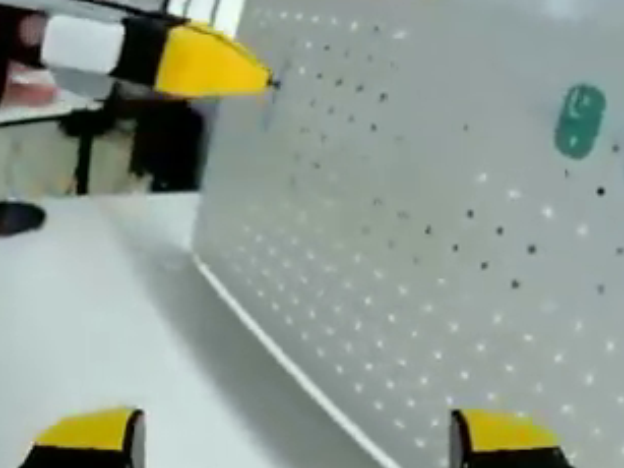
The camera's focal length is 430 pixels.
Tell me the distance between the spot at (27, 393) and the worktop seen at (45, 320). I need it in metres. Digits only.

0.104

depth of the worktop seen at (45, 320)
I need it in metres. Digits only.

0.375

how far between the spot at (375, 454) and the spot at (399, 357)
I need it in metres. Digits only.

0.103

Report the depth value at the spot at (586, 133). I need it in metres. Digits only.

0.210

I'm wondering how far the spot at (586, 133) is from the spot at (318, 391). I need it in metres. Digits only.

0.324

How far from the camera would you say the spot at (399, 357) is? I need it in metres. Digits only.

0.328

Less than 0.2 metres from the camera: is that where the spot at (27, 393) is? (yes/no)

No.

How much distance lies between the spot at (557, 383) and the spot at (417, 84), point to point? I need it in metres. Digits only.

0.229

